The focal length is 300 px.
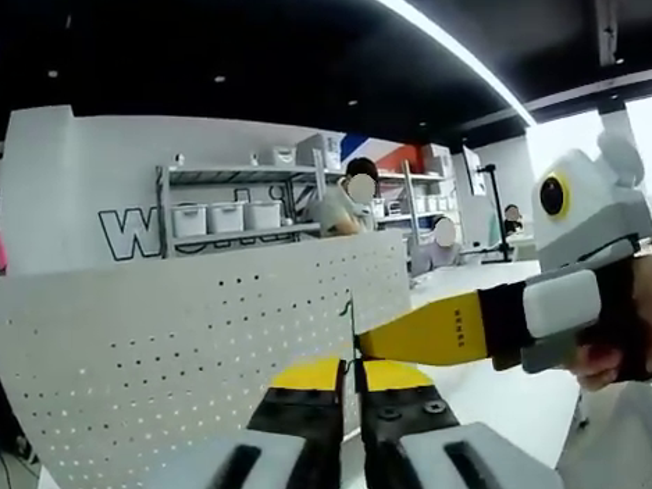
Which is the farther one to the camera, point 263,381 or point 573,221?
point 263,381

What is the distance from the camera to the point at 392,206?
3.876 meters

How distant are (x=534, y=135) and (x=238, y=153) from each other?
521.0cm

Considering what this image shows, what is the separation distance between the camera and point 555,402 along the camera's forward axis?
14.21 inches

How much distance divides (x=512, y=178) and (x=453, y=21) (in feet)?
12.506

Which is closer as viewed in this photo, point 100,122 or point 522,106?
point 100,122

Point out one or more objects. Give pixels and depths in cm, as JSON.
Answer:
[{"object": "white perforated mounting plate", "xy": [174, 339], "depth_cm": 30.8}]

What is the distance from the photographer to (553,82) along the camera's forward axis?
2.852 metres

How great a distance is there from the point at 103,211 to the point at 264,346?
2594mm

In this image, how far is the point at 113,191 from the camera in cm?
214.5

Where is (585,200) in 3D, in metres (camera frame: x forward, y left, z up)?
(0.104, -0.130, 0.019)

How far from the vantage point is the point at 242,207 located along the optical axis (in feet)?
8.117

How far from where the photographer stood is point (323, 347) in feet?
1.448

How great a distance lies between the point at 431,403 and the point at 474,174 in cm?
222.6

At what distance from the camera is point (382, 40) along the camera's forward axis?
7.295 ft

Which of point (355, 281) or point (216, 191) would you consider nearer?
point (355, 281)

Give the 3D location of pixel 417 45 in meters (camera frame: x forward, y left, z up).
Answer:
(2.315, -0.884, 1.956)

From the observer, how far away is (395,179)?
3955mm
